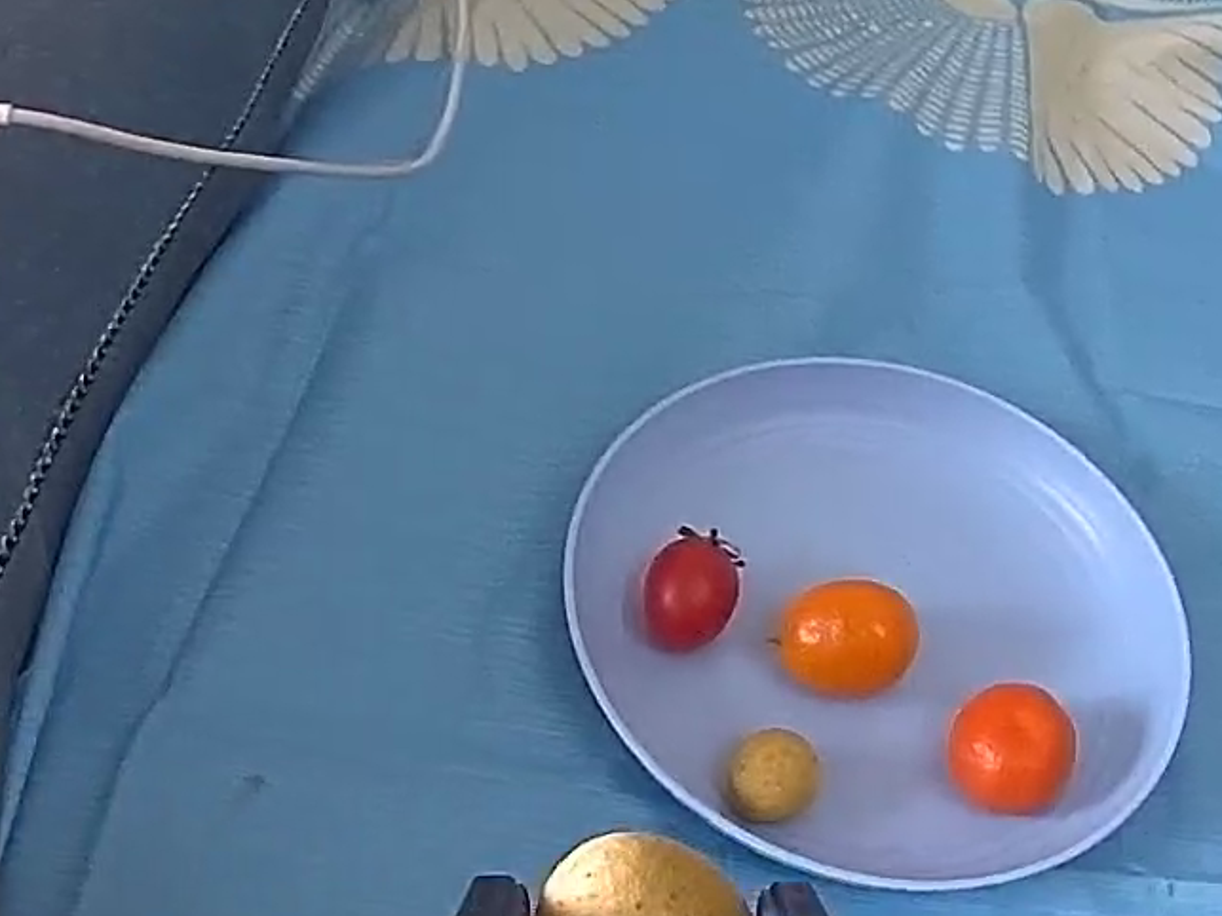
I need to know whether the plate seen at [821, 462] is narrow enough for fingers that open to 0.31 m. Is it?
Yep
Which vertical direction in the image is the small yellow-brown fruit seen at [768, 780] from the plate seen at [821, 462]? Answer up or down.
Down
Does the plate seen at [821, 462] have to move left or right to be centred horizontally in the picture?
Left
